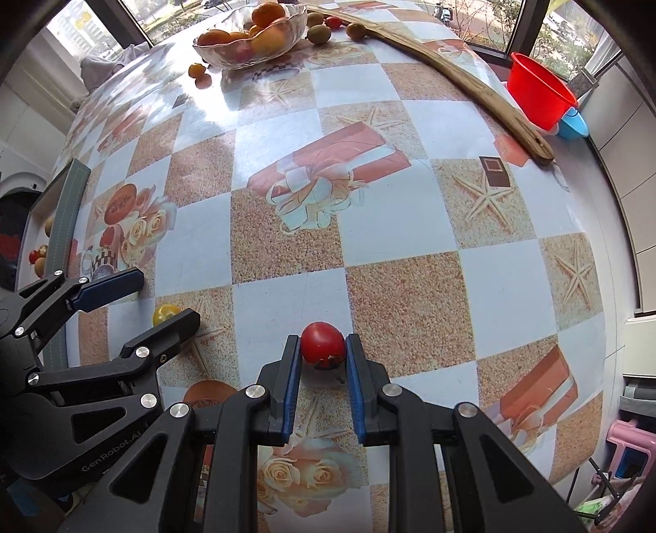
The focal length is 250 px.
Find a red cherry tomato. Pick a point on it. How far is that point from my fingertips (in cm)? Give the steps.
Where the fingertips would meet: at (323, 349), depth ≈ 12.9 cm
Red cherry tomato: at (322, 341), depth ≈ 11.1 cm
Ahead = object depth − fingertip depth = 11.1 − 12.9 = -1.8 cm
Right of the fingertips ≈ -0.1 cm
Down from the fingertips ≈ -0.9 cm
Distance = √(ahead² + right² + down²) = √((-1.8)² + (-0.1)² + (-0.9)²) = 2.0 cm
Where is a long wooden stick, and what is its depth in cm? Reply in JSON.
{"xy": [499, 108], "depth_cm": 12.8}
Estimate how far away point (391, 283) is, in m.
0.130
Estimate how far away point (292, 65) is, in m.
0.178
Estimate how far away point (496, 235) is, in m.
0.125
